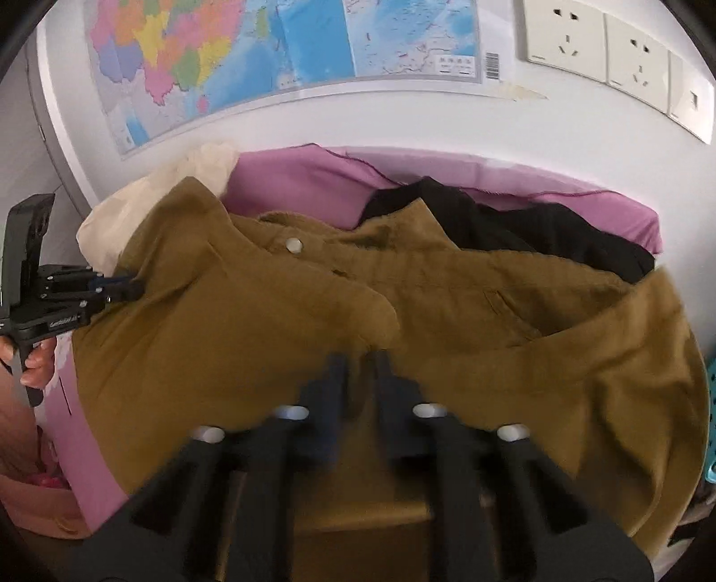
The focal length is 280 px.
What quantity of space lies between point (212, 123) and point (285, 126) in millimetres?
163

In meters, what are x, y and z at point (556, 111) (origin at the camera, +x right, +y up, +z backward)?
(0.210, 0.187, -0.184)

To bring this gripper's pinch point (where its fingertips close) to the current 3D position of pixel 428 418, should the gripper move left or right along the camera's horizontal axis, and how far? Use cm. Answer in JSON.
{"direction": "right", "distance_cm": 2.0}

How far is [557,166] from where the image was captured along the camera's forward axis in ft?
0.744

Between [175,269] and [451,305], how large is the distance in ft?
0.679

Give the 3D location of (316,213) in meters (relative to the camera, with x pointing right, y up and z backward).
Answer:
(-0.056, 0.106, -0.375)

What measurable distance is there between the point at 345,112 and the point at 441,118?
0.389ft

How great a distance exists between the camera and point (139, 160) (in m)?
0.522

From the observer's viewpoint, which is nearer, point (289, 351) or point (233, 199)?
point (289, 351)

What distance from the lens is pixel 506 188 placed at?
265 mm

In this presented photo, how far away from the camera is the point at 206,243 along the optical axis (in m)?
0.191

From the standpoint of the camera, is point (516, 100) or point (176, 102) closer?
point (516, 100)

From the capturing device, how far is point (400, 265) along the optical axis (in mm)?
171

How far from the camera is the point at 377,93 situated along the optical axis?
0.260 meters

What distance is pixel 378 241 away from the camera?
18.9 centimetres

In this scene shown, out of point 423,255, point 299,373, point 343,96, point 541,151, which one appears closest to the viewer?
point 299,373

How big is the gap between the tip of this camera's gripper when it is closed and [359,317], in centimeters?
2.5

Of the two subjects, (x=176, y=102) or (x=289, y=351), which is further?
(x=176, y=102)

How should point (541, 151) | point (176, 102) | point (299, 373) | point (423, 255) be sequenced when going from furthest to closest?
point (176, 102) → point (541, 151) → point (423, 255) → point (299, 373)

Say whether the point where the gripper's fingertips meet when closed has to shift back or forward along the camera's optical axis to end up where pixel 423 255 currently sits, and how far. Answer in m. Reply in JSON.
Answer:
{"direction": "forward", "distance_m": 0.042}

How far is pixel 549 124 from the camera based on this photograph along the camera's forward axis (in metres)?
0.199

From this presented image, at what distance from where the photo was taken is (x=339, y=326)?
0.143m

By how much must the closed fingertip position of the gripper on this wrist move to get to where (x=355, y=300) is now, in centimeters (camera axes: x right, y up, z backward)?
(-0.1, 3.1, -1.5)

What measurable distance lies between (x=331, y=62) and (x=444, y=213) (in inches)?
9.25

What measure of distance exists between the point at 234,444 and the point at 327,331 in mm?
87

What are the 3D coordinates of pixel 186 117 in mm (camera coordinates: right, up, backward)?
(-322, 326, -372)

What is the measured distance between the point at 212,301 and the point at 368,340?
109 millimetres
